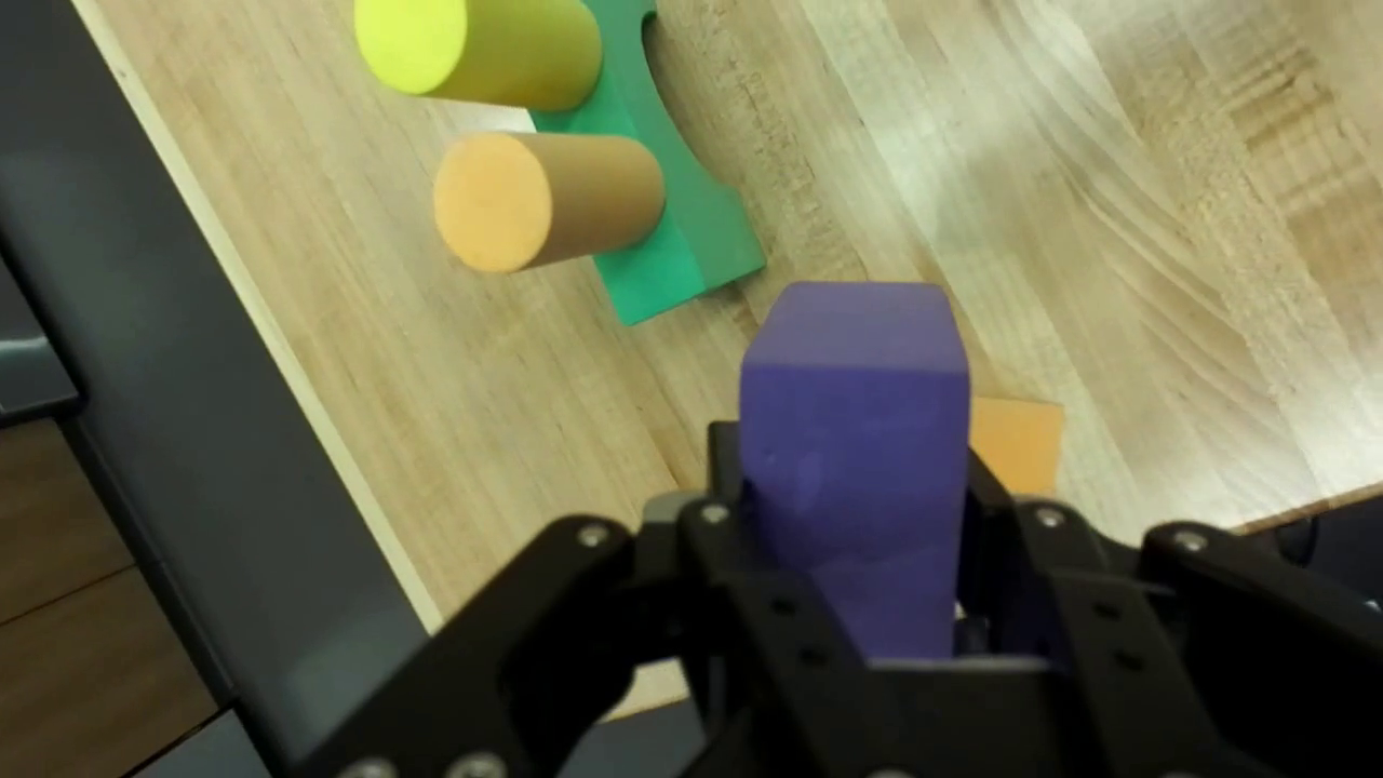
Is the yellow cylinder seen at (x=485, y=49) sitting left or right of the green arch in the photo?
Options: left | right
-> left
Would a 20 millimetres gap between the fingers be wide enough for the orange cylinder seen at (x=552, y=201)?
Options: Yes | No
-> No
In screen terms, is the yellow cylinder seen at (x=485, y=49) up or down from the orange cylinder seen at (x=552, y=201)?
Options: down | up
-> up
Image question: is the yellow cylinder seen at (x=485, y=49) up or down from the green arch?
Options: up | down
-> up
